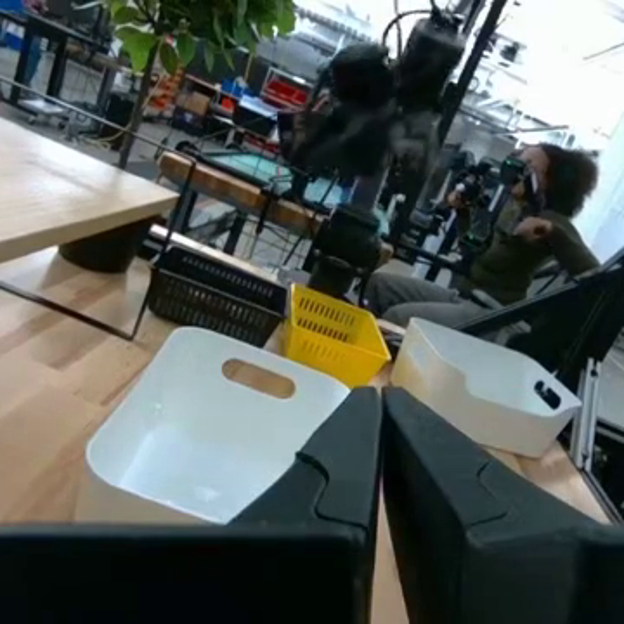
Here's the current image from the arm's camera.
Q1. How far does the hand have to reach forward to get level with the white basket at column 191, row 448?
A1. 26.6 centimeters

Q2. on the wrist cam picture how far up or down is the white basket at column 191, row 448 from where the fingers aim
A2. 18.0 centimeters down

Q3. How far left or right should I steer the arm to line up with the white basket at column 191, row 448?
A3. 12.0 centimeters to the left

